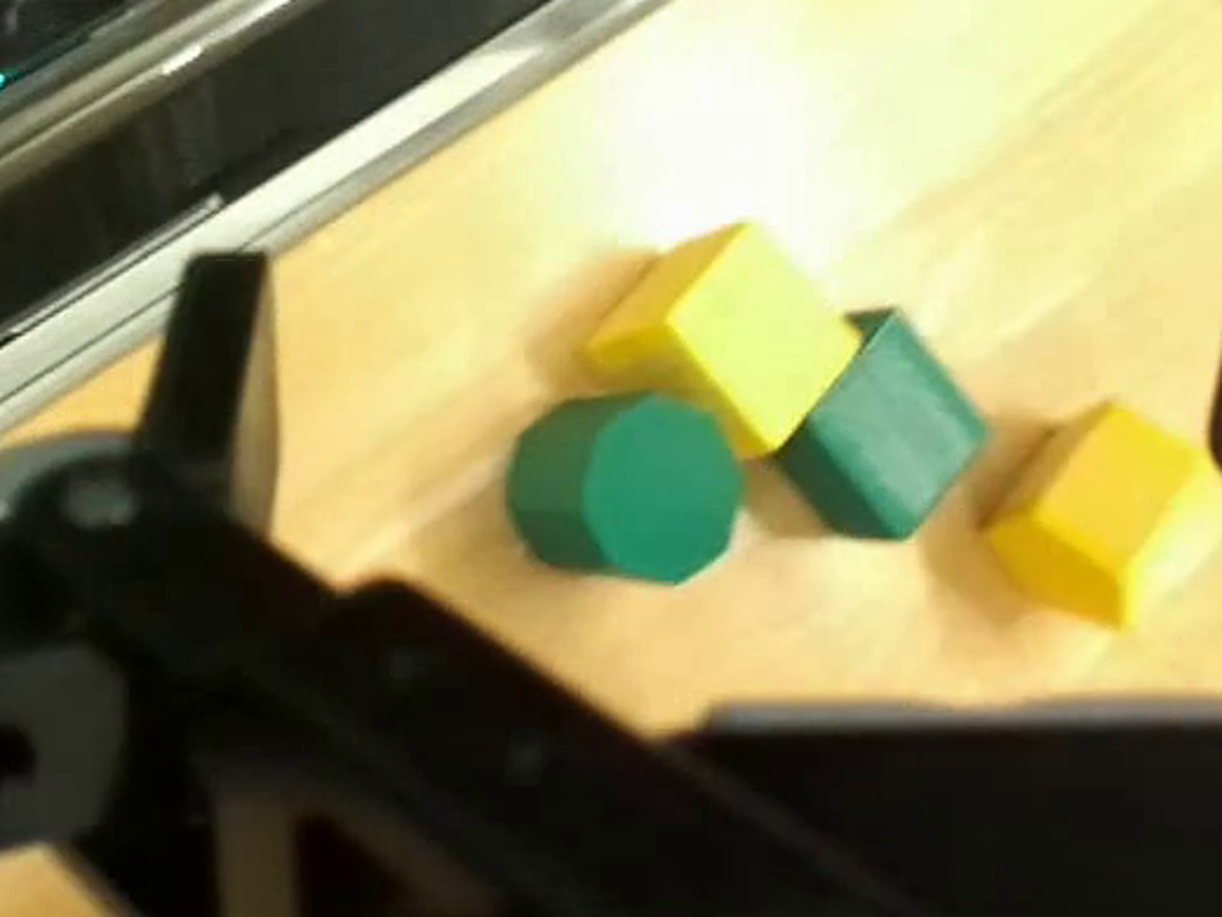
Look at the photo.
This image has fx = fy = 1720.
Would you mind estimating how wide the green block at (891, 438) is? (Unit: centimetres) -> 4.4
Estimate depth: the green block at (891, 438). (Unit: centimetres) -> 38.9
